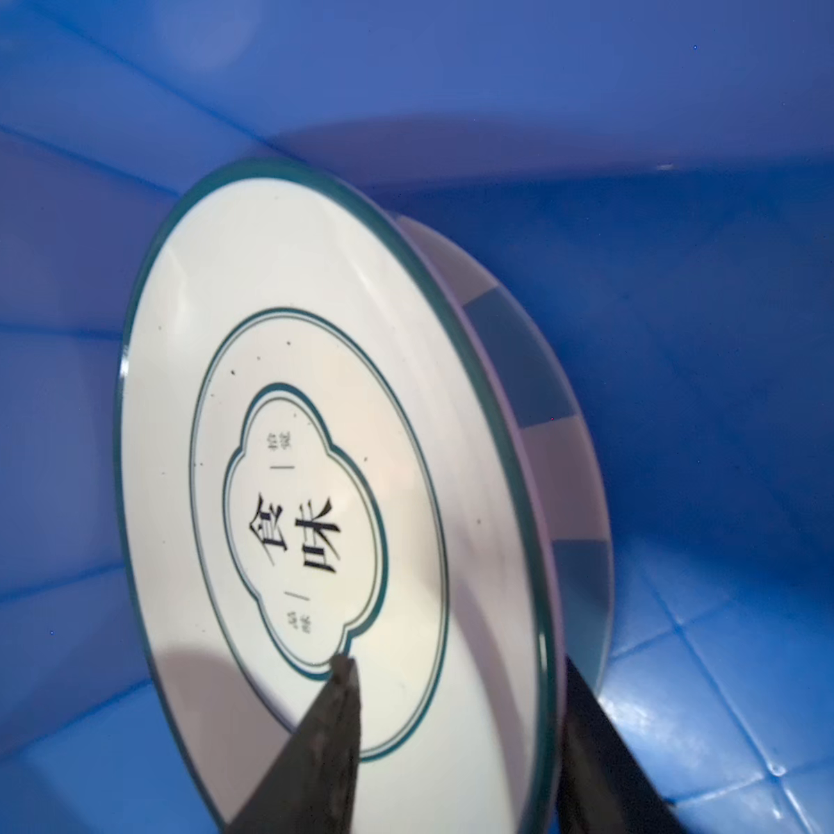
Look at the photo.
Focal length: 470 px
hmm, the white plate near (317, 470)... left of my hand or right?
Left
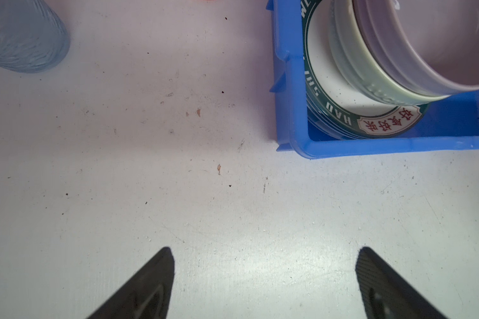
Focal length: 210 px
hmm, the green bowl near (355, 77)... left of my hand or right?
Right
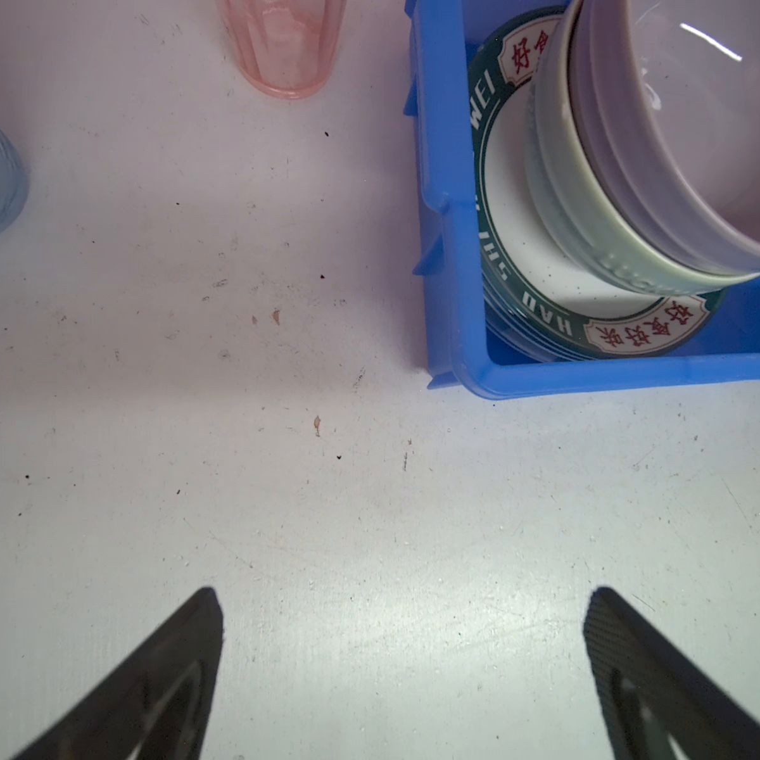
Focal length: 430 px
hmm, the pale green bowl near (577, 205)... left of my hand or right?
Right
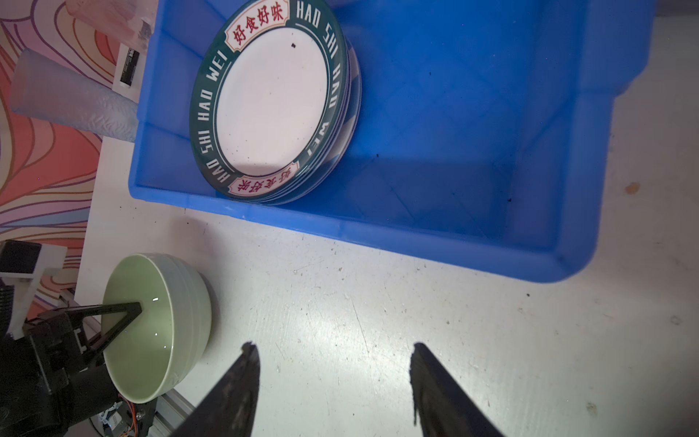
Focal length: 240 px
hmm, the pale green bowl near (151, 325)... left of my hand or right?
Left
